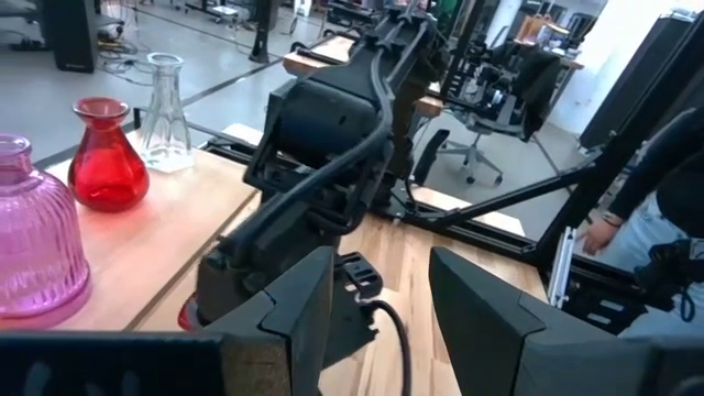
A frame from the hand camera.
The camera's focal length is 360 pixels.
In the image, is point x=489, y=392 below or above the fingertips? Below.
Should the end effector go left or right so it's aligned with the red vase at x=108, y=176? Left.
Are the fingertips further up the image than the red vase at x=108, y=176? No.
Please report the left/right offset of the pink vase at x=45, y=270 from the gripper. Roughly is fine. 21 cm left.
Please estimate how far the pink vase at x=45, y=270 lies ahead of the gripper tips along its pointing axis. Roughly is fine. 11 cm.
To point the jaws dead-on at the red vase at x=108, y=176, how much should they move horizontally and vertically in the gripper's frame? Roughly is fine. 25 cm left; 4 cm down.
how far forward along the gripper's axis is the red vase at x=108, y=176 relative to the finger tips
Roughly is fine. 23 cm.
